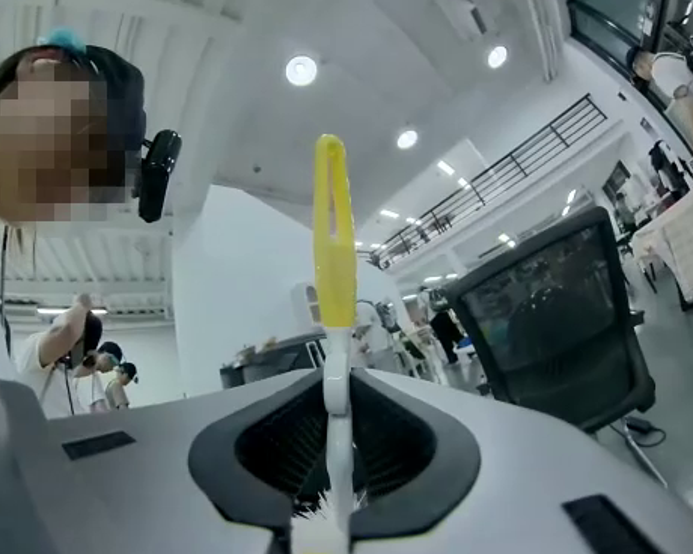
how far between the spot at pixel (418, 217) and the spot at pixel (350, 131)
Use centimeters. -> About 295.8 cm
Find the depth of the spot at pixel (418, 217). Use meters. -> About 6.039 m
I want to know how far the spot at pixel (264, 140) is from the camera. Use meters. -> About 4.067 m
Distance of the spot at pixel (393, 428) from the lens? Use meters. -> About 0.073 m
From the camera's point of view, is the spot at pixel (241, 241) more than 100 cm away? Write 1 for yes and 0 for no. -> 1
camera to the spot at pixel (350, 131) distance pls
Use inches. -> About 175.5 in
